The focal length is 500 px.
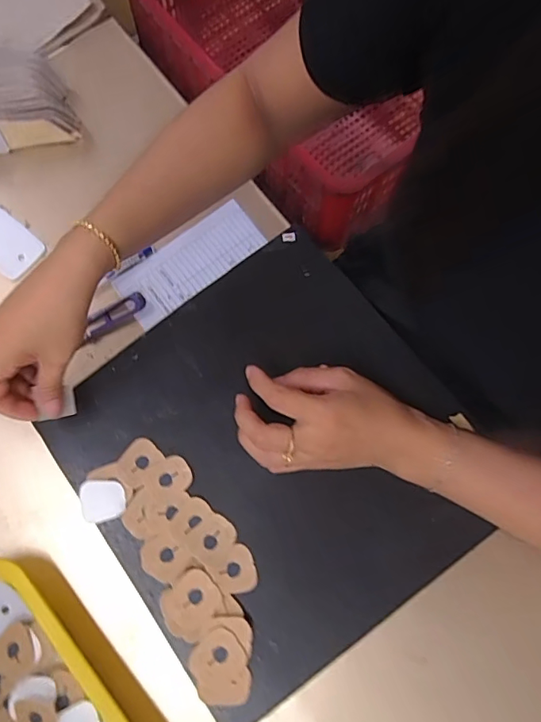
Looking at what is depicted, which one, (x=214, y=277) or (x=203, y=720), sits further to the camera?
(x=214, y=277)

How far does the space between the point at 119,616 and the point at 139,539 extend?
0.250 ft

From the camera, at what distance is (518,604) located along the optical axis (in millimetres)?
415

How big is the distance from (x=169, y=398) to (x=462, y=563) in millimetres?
268

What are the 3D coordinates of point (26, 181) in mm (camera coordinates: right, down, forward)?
(-261, -190, 505)

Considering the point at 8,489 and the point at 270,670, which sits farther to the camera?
the point at 8,489

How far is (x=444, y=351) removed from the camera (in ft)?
1.43

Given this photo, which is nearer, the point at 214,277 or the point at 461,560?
the point at 461,560

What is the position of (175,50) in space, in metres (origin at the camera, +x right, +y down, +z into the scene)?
(-0.162, -0.517, 0.827)

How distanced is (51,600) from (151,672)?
0.10 meters

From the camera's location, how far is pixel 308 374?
38.6cm

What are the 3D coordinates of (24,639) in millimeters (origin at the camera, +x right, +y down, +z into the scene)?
(-197, 223, 374)

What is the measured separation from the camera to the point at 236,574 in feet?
1.27

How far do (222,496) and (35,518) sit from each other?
6.74 inches

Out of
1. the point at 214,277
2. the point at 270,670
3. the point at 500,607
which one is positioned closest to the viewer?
the point at 270,670

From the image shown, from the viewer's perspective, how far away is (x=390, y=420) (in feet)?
1.22

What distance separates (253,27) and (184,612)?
1.06 meters

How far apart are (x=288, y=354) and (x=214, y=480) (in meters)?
0.13

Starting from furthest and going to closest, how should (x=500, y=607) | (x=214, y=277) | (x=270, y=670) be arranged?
(x=214, y=277) > (x=500, y=607) > (x=270, y=670)

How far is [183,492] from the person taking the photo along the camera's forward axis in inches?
15.88

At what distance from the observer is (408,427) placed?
37.8cm

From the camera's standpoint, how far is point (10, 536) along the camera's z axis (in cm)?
40.9

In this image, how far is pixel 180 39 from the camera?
0.78 m
